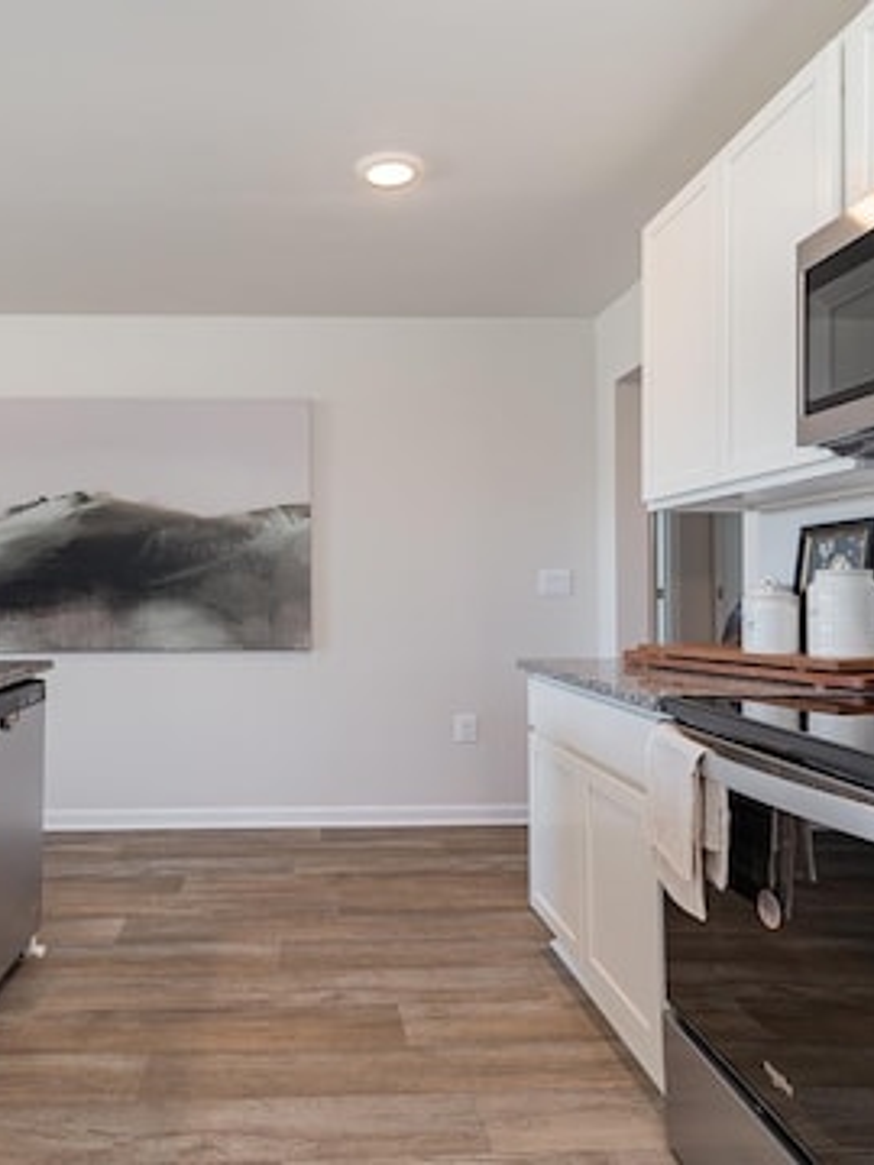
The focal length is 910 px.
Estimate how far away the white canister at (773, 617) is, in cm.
212.7
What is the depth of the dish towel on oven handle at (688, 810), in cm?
148.6
